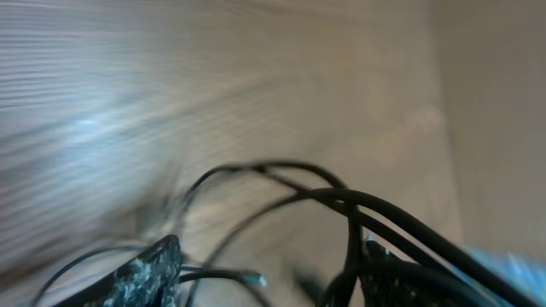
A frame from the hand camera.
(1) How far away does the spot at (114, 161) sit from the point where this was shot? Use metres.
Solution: 0.234 metres
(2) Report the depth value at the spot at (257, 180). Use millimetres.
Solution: 329 millimetres
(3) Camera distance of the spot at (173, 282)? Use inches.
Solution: 3.5 inches
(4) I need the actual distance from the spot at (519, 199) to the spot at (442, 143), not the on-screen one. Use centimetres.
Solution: 22.6 centimetres
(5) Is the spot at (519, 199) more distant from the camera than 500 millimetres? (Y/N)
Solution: Y
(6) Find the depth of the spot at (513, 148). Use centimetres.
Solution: 66.9 centimetres
